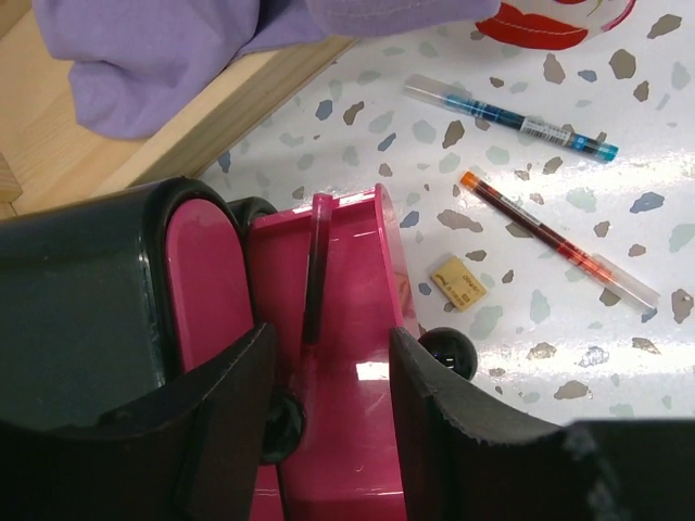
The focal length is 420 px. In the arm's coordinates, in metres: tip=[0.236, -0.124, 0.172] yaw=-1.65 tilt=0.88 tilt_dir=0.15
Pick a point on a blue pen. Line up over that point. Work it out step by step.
Blue pen: pixel (426, 89)
Going straight down, the gripper lands at: (375, 312)
Error right in the picture ≈ 0.019 m
Error up in the picture ≈ 0.148 m
Picture right, in the arm's axes = (cos(yaw), sin(yaw)) = (cos(-1.65), sin(-1.65)) = (-0.079, -0.997)
Picture up, in the arm's axes = (-sin(yaw), cos(yaw)) = (0.997, -0.079)
Move = error right × picture right + error up × picture up = 0.019 × (-0.079, -0.997) + 0.148 × (0.997, -0.079) = (0.146, -0.031) m
Target = tip + move = (0.236, -0.124) + (0.146, -0.031) = (0.382, -0.155) m
Length of the move = √(0.146² + (-0.031)²) = 0.149 m
Lined up before moving (within 0.02 m)? 0.149 ≥ 0.02, so no
